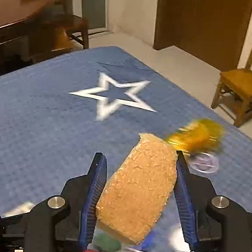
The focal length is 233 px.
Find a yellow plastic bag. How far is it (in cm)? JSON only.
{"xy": [197, 135], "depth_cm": 34.3}
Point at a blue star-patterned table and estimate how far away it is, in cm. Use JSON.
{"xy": [18, 136], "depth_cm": 35.5}
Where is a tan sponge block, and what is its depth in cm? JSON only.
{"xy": [139, 191], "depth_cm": 9.2}
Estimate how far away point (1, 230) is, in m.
0.06
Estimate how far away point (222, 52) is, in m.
1.83
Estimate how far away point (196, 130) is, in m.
0.35
